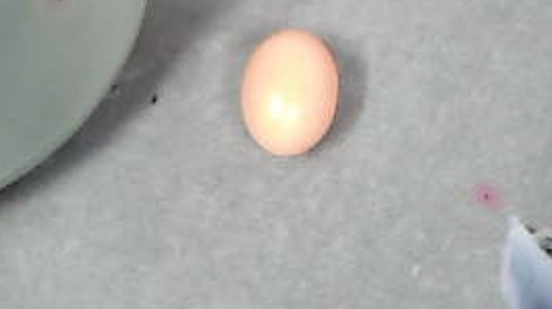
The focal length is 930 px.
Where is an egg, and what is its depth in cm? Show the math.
Pixel: (287, 90)
Endpoints: (289, 30), (289, 154)
Span in the image = 154 − 30 = 124 px
Actual span ≈ 5.5 cm
Distance = focal length × actual span / span in the image = 930 × 5.5 / 124 = 41.2 cm
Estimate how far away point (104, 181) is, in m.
0.430
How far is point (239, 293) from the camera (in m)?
0.394
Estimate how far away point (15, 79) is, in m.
0.368
